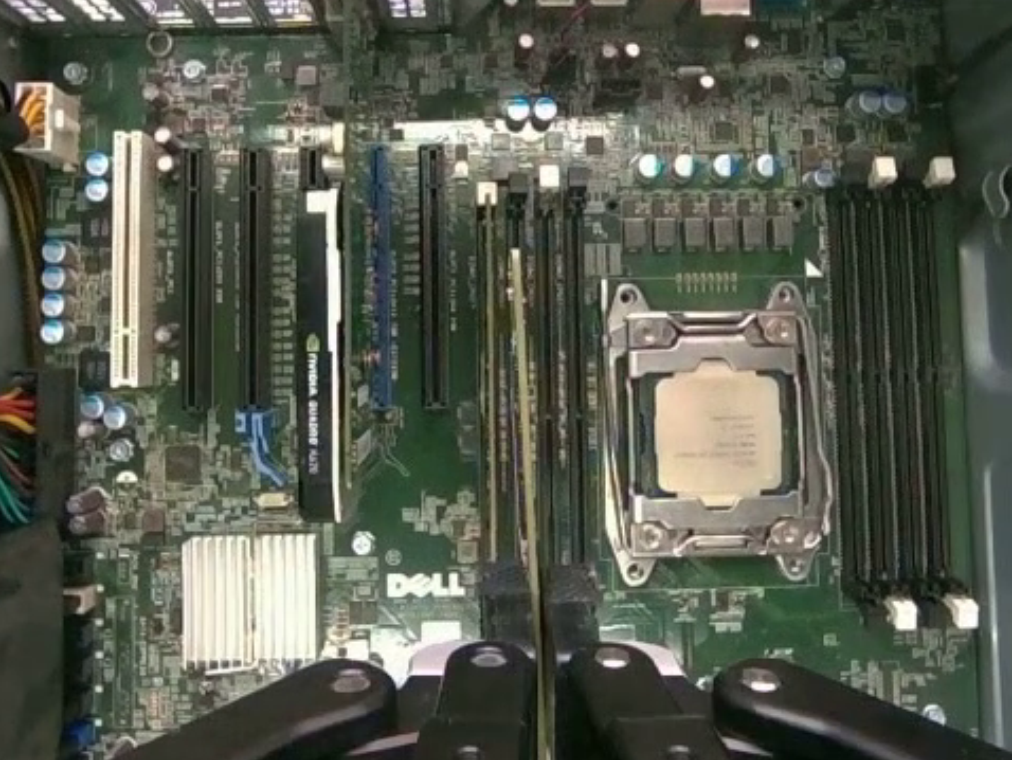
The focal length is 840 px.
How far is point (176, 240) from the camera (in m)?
0.291
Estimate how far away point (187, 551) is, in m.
0.275
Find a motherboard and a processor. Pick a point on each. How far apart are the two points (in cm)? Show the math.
Motherboard: at (697, 79), depth ~ 29.5 cm
Processor: at (716, 435), depth ~ 28.4 cm
Gap in the image plane ~ 12.3 cm
Depth gap = 29.5 - 28.4 = 1.1 cm
Total distance = sqrt(gap in the image plane**2 + depth gap**2) = sqrt(12.3**2 + 1.1**2) = 12.3 cm
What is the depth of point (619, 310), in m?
0.292
